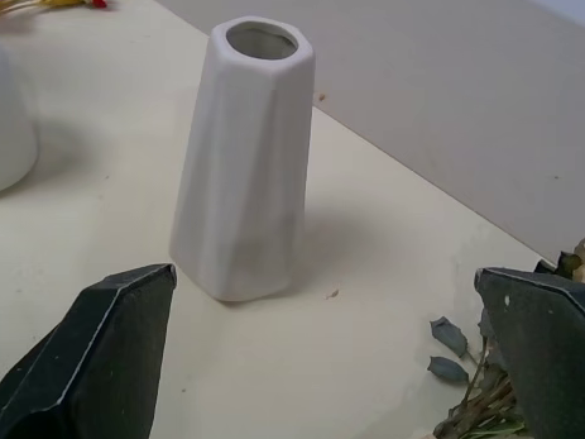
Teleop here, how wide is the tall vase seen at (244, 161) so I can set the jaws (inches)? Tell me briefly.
To fit around the tall vase seen at (244, 161), the fingers should spread 2.3 inches.
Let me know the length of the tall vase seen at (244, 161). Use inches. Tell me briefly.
The physical length of the tall vase seen at (244, 161) comes to roughly 5.6 inches.
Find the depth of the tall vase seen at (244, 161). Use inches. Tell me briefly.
Measured from the camera, the tall vase seen at (244, 161) is 8.6 inches away.
